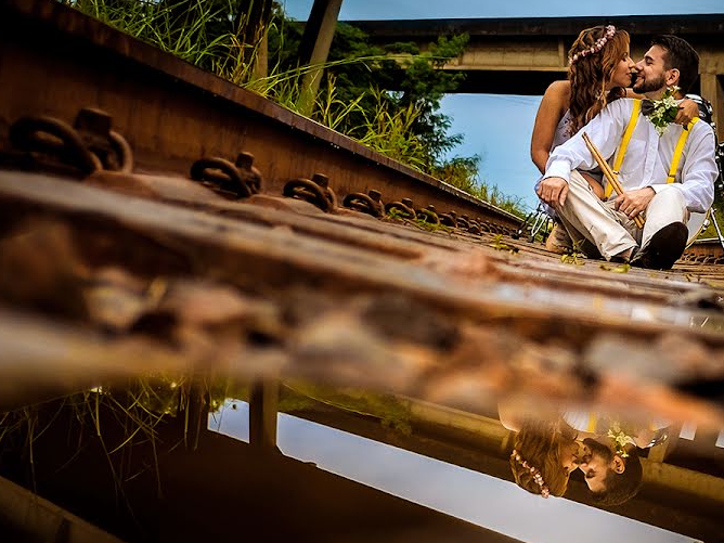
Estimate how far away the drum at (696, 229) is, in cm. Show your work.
Opposite edges: (710, 209), (686, 247)
Actual size ~ 25.3 cm
Apparent size = sqrt((710 - 686)**2 + (247 - 209)**2) = 45 px
Focal length ~ 620 px
Distance from the camera = focal length * actual size / apparent size = 620 * 25.3 / 45 = 348.6 cm
